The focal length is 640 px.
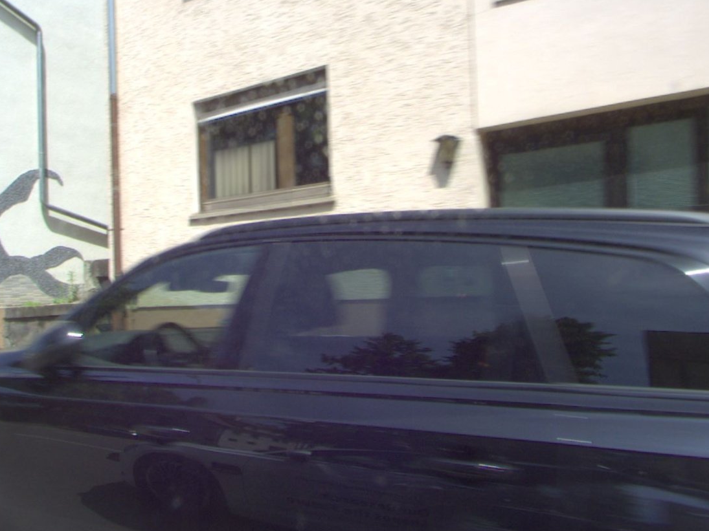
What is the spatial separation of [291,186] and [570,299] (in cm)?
541

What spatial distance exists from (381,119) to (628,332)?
196 inches

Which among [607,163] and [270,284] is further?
[607,163]

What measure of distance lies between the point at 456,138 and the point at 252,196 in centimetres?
250

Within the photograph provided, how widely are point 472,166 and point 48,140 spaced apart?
341 inches

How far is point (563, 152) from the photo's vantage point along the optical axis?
587 cm

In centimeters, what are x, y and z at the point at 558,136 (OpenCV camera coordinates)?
(173, -107, 576)

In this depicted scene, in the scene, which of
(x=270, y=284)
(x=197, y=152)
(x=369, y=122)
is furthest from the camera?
(x=197, y=152)

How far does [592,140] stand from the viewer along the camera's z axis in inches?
222

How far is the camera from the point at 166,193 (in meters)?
7.91

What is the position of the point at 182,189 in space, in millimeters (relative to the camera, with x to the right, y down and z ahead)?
(-2159, -923, 7746)

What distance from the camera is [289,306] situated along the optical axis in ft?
7.16

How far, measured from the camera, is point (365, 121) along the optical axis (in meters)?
6.50

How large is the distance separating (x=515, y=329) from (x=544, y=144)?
4.38m

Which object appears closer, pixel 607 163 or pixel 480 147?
pixel 607 163

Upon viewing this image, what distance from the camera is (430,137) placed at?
6118 millimetres

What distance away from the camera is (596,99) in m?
5.44

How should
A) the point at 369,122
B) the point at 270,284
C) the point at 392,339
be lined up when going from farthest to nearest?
the point at 369,122 → the point at 392,339 → the point at 270,284

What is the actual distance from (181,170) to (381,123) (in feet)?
9.13

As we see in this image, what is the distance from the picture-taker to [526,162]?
5.98m

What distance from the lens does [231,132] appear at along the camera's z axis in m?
9.97

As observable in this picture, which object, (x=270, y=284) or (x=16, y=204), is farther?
(x=16, y=204)

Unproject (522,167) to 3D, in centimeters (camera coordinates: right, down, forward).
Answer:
(150, -86, 609)
